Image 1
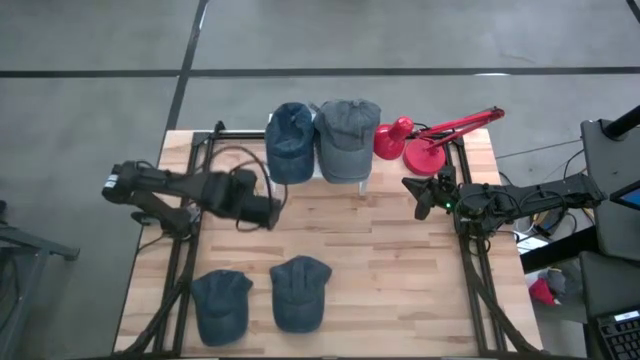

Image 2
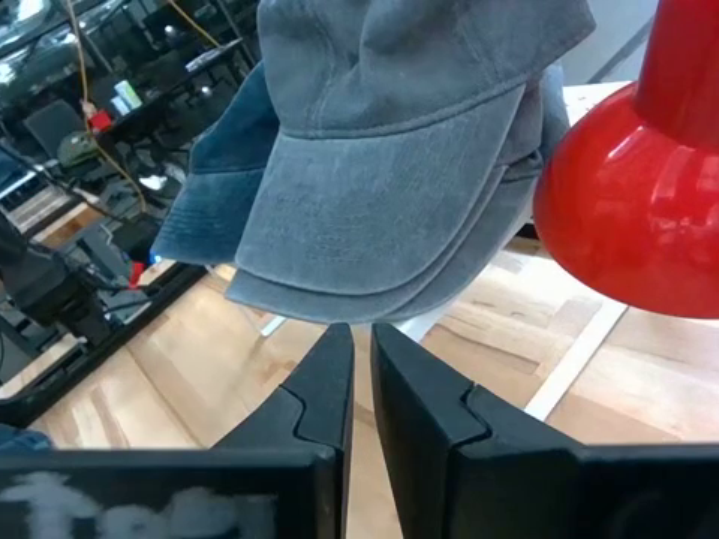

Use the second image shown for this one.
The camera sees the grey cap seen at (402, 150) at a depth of 9 inches.
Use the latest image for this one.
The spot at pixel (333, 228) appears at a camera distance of 9 inches.
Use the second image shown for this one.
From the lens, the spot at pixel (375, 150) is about 10 inches away.
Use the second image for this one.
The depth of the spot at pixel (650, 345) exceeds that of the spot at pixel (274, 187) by 4 inches.
